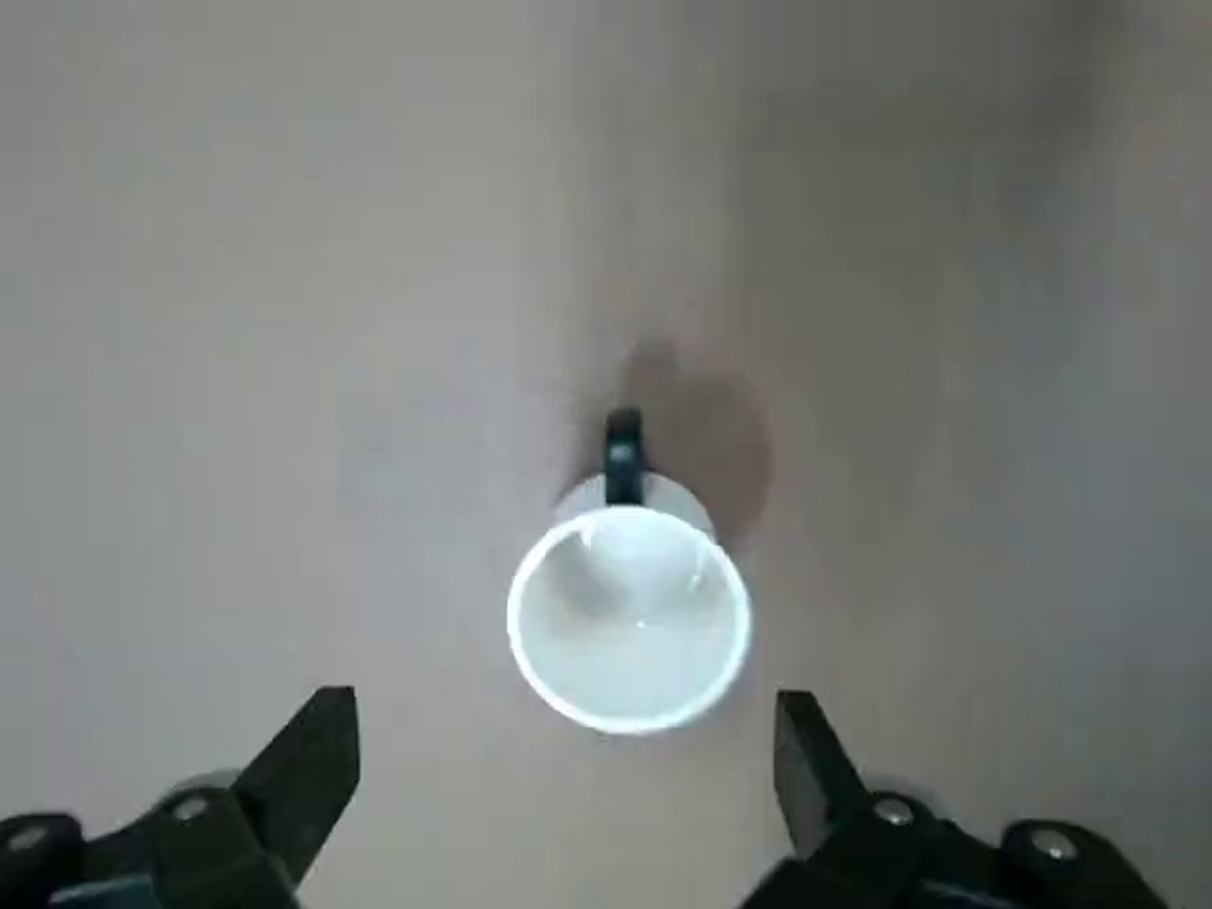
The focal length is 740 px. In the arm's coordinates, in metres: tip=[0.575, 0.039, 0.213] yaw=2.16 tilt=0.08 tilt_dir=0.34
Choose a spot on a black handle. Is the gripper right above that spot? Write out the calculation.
Black handle: at (625, 463)
Where the gripper would land: (600, 523)
Error right in the picture ≈ 0.009 m
Error up in the picture ≈ 0.023 m
Picture right, in the arm's axes = (cos(yaw), sin(yaw)) = (cos(2.16), sin(2.16)) = (-0.556, 0.831)
Picture up, in the arm's axes = (-sin(yaw), cos(yaw)) = (-0.831, -0.556)
Move = error right × picture right + error up × picture up = 0.009 × (-0.556, 0.831) + 0.023 × (-0.831, -0.556) = (-0.024, -0.005) m
New position = tip + move = (0.575, 0.039) + (-0.024, -0.005) = (0.551, 0.034) m
Length of the move = √((-0.024)² + (-0.005)²) = 0.025 m
Lined up (within 0.02 m)? 0.025 ≥ 0.02, so no
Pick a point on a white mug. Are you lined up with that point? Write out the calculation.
White mug: at (629, 623)
Where the gripper would land: (600, 523)
Error right in the picture ≈ 0.010 m
Error up in the picture ≈ -0.074 m
Picture right, in the arm's axes = (cos(yaw), sin(yaw)) = (cos(2.16), sin(2.16)) = (-0.556, 0.831)
Picture up, in the arm's axes = (-sin(yaw), cos(yaw)) = (-0.831, -0.556)
Move = error right × picture right + error up × picture up = 0.010 × (-0.556, 0.831) + (-0.074) × (-0.831, -0.556) = (0.056, 0.049) m
New position = tip + move = (0.575, 0.039) + (0.056, 0.049) = (0.631, 0.088) m
Length of the move = √(0.056² + 0.049²) = 0.074 m
Lined up (within 0.02 m)? 0.074 ≥ 0.02, so no
